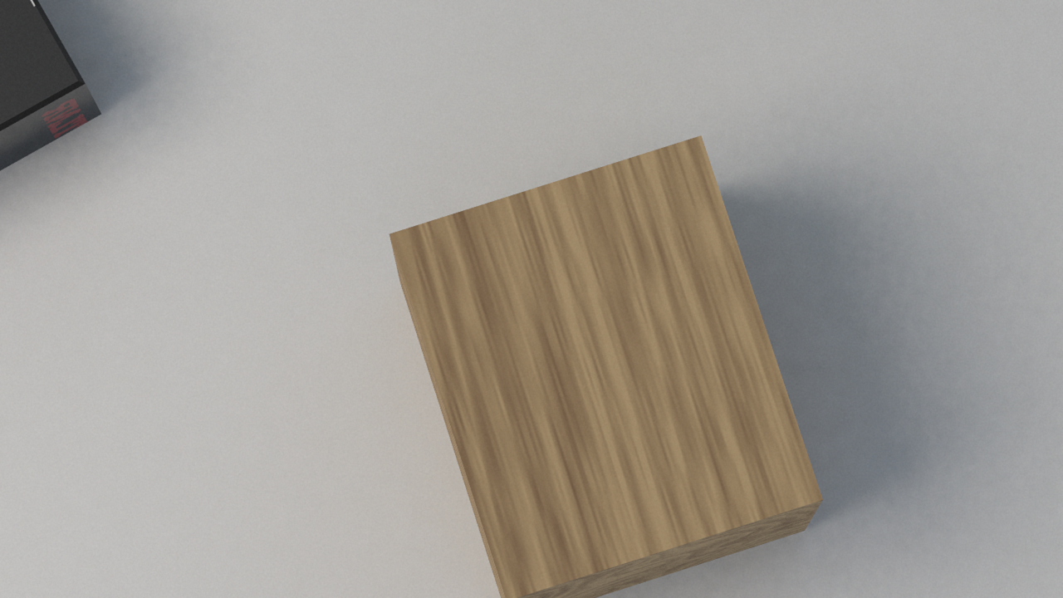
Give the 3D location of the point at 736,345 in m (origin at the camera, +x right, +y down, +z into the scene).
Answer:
(0.032, 0.007, 0.618)

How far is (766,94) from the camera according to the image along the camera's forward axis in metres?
0.670

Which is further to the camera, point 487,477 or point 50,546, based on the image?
point 50,546

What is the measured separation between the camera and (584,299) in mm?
619

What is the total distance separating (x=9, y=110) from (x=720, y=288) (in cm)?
11.9

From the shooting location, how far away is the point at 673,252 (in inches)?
24.41

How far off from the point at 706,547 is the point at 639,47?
0.091 meters

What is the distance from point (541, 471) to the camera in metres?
0.615

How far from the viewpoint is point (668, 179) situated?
62.2 centimetres

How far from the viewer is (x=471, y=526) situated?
65.8 centimetres

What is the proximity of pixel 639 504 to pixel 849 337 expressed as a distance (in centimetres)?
6.6

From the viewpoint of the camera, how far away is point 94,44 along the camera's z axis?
0.672m

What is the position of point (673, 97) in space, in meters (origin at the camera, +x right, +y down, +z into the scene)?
(0.024, -0.034, 0.670)

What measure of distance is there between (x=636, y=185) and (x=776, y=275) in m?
0.051

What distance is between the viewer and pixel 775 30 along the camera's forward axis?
0.672 m
